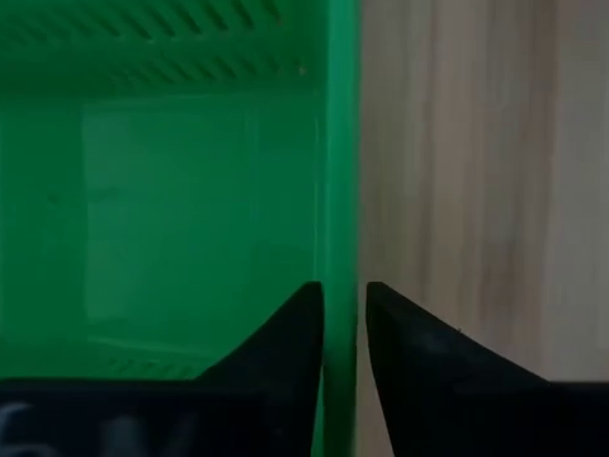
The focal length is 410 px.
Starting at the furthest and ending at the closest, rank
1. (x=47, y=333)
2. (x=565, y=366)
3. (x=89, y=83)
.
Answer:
(x=47, y=333)
(x=89, y=83)
(x=565, y=366)

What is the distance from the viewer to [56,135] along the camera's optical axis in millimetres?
211

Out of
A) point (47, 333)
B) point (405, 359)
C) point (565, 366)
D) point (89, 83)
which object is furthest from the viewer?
point (47, 333)

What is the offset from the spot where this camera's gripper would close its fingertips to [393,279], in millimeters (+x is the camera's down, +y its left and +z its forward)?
(3, -27, 72)

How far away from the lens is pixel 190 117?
0.20m

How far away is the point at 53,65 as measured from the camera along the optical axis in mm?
178

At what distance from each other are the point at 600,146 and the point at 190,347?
0.20 m

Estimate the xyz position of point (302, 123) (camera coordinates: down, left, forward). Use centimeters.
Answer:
(-4.6, 0.1, 18.3)

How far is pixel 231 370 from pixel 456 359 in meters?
0.04

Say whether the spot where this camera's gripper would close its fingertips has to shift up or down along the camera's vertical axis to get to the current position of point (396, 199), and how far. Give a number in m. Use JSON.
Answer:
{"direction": "up", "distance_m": 0.033}

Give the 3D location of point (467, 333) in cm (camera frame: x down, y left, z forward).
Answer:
(4.5, -7.1, 17.5)

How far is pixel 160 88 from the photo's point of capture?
7.62 inches

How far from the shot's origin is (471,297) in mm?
175

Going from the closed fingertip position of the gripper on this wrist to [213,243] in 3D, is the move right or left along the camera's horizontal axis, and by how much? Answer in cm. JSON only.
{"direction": "left", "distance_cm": 5.5}

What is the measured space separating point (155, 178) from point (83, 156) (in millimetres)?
42

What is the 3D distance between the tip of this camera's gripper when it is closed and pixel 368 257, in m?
0.08

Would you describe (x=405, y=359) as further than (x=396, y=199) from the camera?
No

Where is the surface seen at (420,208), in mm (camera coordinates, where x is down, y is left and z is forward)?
(-8, -51, 178)

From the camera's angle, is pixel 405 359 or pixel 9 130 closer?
pixel 405 359

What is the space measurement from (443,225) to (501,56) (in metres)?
0.07

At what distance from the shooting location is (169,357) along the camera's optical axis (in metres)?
0.20

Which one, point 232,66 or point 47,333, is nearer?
point 232,66

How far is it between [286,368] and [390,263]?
4.95 inches

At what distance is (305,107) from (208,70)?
0.145ft

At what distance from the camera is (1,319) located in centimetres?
22.1

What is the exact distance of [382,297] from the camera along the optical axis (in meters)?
0.09

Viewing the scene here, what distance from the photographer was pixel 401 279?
18.0 centimetres
